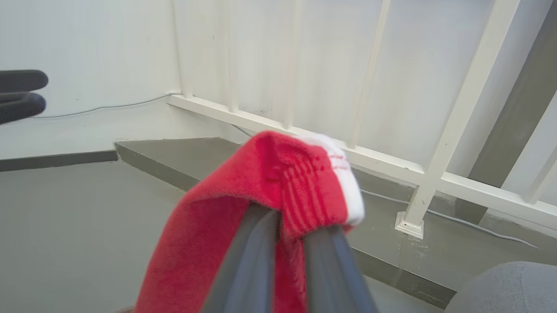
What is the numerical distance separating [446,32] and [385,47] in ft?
0.529

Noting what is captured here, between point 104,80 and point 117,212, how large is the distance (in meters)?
0.435

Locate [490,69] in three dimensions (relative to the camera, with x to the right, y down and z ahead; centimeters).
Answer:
(41.6, -17.1, 51.1)

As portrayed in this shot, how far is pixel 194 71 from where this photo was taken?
3.076 feet

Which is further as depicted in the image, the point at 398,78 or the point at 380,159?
the point at 398,78

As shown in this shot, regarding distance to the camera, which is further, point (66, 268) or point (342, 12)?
point (342, 12)

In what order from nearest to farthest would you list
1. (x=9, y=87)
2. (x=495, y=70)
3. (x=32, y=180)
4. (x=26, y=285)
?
(x=9, y=87) → (x=26, y=285) → (x=495, y=70) → (x=32, y=180)

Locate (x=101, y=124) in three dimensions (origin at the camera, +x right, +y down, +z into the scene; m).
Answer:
(-0.634, -0.114, 0.950)

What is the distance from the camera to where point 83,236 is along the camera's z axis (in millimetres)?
737

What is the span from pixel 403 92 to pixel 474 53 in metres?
0.320

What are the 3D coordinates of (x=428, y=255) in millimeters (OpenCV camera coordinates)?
(375, 247, 682)

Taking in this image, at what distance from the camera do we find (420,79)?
79.7 cm

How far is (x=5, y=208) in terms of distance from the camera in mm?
783

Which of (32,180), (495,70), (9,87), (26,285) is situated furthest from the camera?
(32,180)

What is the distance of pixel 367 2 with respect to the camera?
768 mm

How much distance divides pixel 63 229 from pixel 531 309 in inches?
39.21

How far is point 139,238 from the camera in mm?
751

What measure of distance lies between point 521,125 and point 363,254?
0.528m

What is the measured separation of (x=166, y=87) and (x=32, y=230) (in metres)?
0.571

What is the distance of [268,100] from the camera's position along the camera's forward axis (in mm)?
1086

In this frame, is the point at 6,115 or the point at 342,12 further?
the point at 342,12

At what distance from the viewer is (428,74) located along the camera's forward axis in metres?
0.779

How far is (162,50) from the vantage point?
869mm
